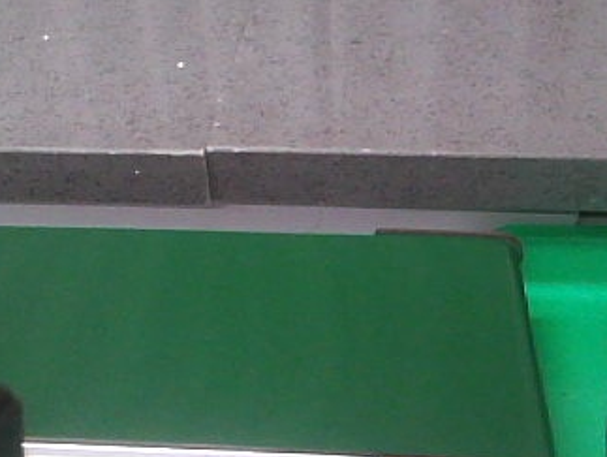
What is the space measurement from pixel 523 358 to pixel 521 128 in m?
0.169

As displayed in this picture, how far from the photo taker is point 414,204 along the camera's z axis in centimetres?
56.2

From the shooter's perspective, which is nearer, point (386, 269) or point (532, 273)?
point (386, 269)

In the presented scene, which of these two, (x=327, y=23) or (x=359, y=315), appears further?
(x=327, y=23)

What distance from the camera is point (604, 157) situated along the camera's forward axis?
533mm

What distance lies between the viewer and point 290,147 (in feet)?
1.804

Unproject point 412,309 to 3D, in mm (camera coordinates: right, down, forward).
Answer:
(55, 40, 473)

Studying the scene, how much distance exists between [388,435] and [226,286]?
124 millimetres

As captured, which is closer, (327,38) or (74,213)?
(74,213)

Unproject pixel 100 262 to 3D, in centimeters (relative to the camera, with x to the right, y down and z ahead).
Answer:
(-11.1, 1.8, 50.5)

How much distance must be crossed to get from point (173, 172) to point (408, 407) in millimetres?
215

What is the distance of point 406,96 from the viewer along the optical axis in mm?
596

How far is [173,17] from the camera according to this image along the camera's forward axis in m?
0.703

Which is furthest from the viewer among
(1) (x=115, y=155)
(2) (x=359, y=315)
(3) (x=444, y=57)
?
(3) (x=444, y=57)

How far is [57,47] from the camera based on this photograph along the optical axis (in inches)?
26.22

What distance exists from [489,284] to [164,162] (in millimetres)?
204

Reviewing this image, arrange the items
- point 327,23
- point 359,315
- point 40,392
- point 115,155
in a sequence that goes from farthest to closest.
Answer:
point 327,23 → point 115,155 → point 359,315 → point 40,392

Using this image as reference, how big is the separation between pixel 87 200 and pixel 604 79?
1.121ft

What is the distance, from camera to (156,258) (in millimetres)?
506

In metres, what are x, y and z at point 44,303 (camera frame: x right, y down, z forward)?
(-0.134, 0.038, 0.481)

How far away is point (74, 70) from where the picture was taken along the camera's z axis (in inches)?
25.11

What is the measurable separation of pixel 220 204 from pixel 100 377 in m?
0.162

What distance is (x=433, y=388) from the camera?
0.432m
